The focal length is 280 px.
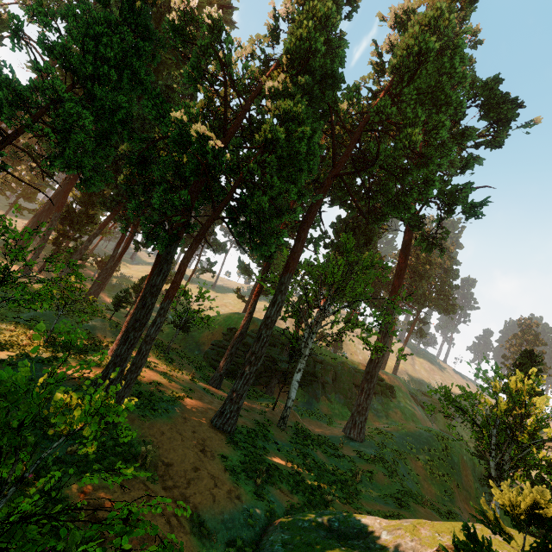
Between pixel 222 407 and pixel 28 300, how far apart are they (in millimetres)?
11399

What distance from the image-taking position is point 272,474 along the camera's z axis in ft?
47.3

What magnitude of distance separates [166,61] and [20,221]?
53.5 m

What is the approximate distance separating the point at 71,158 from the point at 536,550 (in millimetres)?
23597

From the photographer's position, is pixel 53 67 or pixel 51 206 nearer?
pixel 53 67

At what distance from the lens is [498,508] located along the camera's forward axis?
1406 cm

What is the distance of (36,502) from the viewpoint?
745 centimetres

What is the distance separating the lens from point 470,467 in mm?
29531

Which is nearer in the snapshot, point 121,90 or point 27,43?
point 27,43

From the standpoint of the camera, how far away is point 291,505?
40.7ft

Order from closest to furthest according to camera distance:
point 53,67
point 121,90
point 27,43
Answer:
point 27,43 < point 53,67 < point 121,90

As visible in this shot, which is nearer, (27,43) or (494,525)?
(494,525)

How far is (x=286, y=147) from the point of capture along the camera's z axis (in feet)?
53.7

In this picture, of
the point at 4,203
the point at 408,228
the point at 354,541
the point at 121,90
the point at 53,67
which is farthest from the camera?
the point at 4,203

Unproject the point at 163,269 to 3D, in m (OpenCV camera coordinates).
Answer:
(-6.71, -0.39, 16.45)

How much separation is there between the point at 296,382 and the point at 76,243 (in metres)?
31.8

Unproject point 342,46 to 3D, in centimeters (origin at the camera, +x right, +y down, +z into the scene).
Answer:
(425, -1463, 1756)

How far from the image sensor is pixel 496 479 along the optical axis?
47.7ft

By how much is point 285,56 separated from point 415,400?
50.7 meters

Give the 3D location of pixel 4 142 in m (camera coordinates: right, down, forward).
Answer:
(-14.21, -6.98, 14.46)

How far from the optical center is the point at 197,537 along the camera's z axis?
29.7 feet

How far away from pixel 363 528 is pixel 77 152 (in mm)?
22464

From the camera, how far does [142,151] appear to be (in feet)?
58.1
